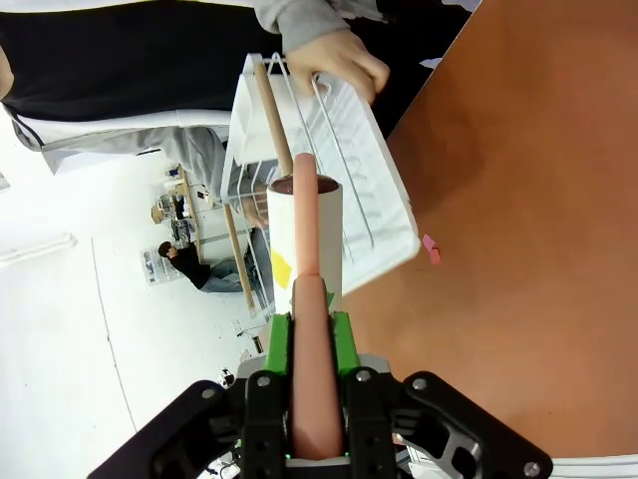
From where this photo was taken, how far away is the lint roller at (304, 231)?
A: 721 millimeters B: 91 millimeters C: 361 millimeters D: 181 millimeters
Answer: D
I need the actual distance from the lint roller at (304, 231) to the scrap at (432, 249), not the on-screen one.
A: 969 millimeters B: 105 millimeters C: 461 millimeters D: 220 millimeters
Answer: C
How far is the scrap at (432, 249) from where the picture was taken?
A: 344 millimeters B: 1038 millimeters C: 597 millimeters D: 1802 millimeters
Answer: C
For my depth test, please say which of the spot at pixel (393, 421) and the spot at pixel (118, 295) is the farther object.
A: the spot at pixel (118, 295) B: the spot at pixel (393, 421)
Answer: A
